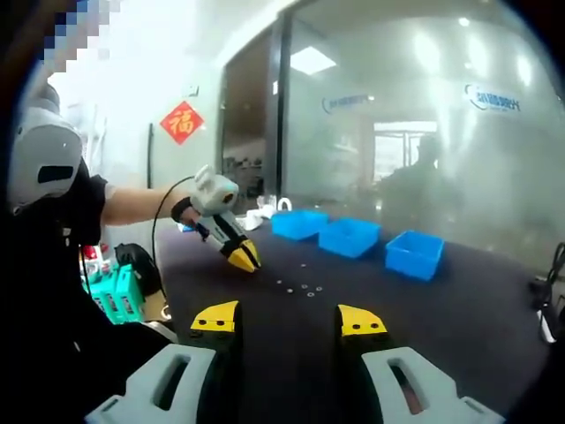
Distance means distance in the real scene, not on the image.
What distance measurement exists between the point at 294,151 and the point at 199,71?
1.564 meters

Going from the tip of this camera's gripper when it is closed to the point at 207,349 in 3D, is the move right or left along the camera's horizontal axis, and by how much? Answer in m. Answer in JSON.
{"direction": "left", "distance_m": 0.046}

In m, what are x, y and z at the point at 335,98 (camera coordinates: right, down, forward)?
(0.196, -0.536, 0.704)

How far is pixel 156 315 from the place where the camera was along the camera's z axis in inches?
35.56

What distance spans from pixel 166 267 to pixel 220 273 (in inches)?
5.37

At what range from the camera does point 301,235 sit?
1.751 feet

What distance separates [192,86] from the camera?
1336 millimetres

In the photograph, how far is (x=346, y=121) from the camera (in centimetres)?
69.6

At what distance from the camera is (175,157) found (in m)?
1.447

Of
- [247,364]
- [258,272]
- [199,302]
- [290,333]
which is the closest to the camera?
[247,364]

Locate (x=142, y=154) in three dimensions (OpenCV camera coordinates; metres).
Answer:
(-1.373, -0.583, 1.233)

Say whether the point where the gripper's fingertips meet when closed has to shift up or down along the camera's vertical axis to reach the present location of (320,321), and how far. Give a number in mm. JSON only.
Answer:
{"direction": "down", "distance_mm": 80}

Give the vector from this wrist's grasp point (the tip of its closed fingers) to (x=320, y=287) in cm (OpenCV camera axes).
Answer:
(3.5, 6.2, 16.9)

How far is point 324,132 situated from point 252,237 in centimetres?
58.3

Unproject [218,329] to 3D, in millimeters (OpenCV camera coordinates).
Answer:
(-35, 53, 72)

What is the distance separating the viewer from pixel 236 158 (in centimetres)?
157.2

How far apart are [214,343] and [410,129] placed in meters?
0.722

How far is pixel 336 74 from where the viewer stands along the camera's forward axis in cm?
66.2

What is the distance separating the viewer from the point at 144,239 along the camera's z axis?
1368mm

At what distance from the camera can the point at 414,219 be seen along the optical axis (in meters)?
0.567

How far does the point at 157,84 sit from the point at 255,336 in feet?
7.020

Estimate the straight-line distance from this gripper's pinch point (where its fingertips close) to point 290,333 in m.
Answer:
0.109

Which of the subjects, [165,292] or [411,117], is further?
[411,117]

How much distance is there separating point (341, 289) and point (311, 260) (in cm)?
12.3

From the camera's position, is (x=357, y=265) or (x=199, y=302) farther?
(x=357, y=265)

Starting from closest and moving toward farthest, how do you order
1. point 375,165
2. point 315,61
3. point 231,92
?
point 375,165 < point 315,61 < point 231,92

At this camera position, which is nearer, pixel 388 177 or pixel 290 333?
pixel 290 333
